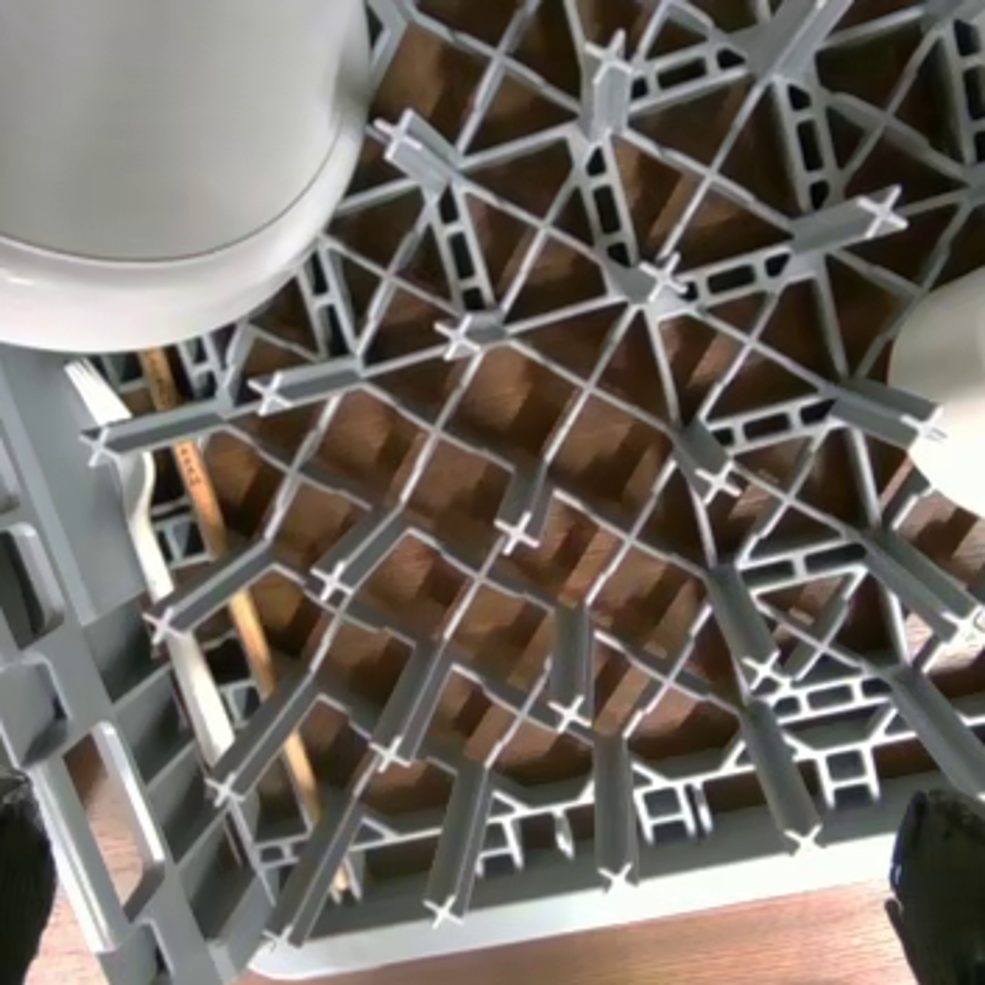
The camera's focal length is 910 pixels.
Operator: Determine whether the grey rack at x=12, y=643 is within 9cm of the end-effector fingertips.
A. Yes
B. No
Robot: B.
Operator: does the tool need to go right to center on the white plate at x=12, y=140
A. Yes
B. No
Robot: B.
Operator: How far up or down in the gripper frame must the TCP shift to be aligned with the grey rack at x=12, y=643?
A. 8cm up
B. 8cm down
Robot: B.
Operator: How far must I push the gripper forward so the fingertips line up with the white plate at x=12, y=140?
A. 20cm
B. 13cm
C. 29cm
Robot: B.
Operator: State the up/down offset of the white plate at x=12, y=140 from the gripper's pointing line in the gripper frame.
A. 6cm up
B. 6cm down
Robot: A.
